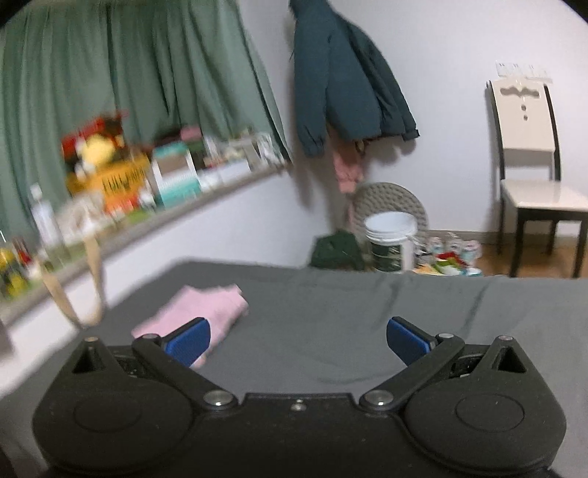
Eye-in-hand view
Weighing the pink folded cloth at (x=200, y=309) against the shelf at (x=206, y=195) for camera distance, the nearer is the pink folded cloth.
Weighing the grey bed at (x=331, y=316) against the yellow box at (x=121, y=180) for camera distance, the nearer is the grey bed.
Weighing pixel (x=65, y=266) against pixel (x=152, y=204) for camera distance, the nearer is pixel (x=65, y=266).
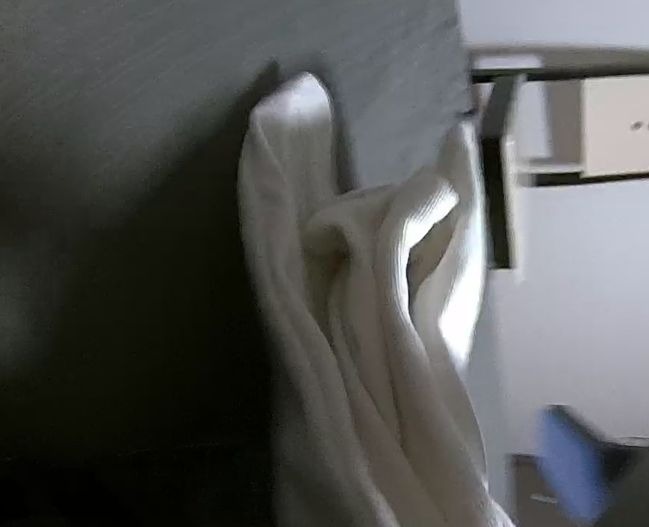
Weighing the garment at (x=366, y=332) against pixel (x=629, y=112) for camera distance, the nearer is the garment at (x=366, y=332).
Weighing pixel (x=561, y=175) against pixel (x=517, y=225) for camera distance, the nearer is pixel (x=517, y=225).
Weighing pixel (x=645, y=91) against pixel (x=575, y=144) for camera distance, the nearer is pixel (x=645, y=91).
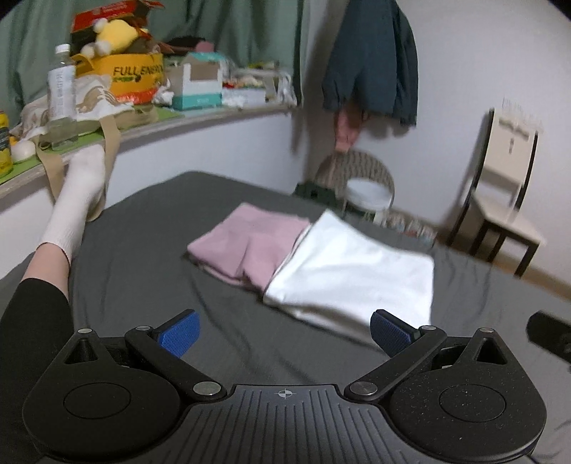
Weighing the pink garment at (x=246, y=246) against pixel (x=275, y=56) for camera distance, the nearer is the pink garment at (x=246, y=246).
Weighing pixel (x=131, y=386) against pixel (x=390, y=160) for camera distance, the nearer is pixel (x=131, y=386).
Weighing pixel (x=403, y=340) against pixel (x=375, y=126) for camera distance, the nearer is pixel (x=403, y=340).
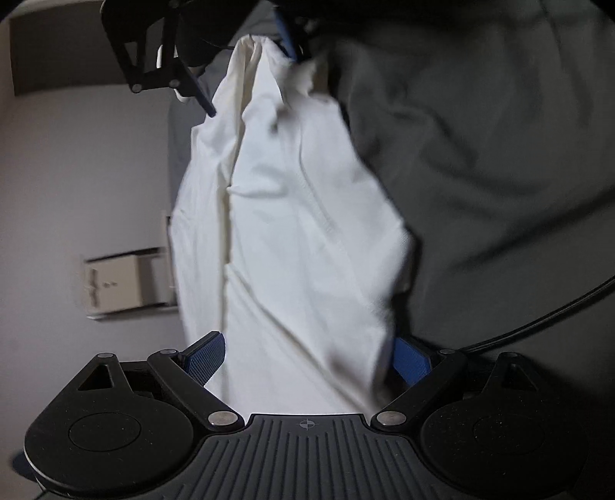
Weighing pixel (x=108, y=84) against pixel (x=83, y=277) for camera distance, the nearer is pixel (x=83, y=277).
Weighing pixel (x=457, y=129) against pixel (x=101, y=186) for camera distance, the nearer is pixel (x=457, y=129).
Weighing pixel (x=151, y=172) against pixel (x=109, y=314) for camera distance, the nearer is pixel (x=109, y=314).
